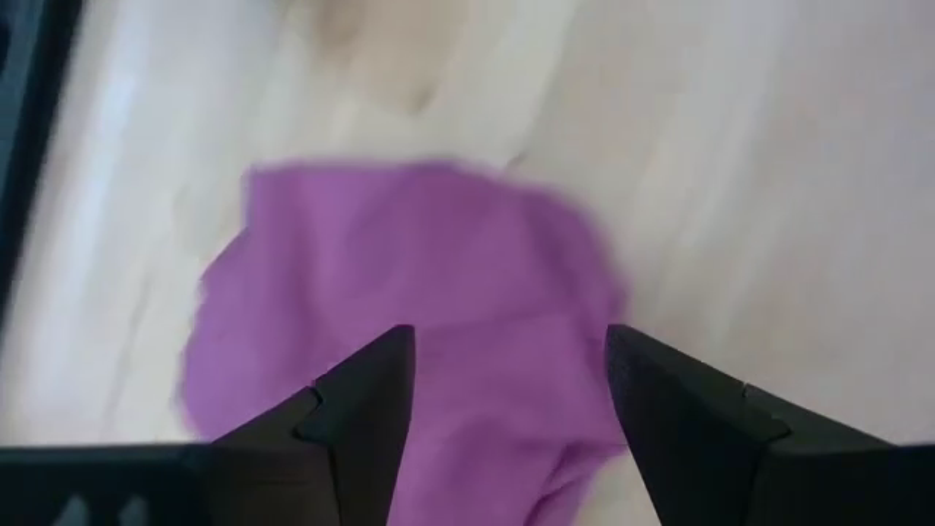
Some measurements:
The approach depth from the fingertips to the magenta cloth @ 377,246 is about 6.7 cm.
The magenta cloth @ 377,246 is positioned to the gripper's left.
